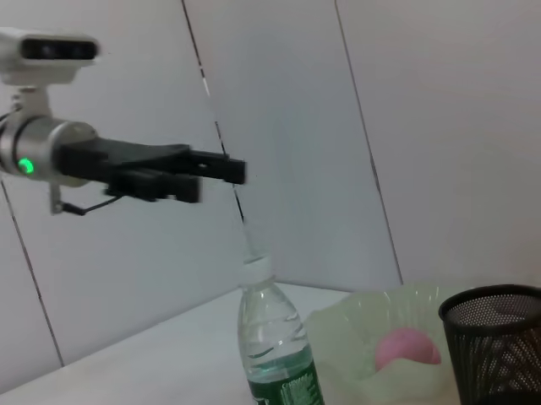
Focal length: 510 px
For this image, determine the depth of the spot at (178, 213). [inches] 38.8 in.
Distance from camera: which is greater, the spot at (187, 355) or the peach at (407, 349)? The spot at (187, 355).
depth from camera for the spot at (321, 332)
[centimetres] 60.0 cm.
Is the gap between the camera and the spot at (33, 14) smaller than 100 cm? Yep.
